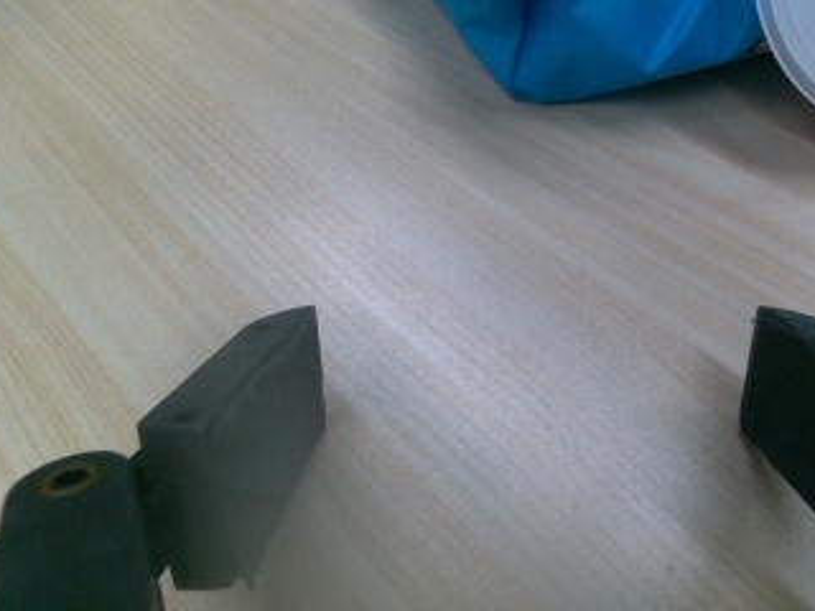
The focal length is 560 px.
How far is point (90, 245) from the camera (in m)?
0.12
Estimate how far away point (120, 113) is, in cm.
14.4
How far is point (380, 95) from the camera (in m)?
0.15
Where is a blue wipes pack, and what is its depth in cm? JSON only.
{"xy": [594, 39], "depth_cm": 12.1}
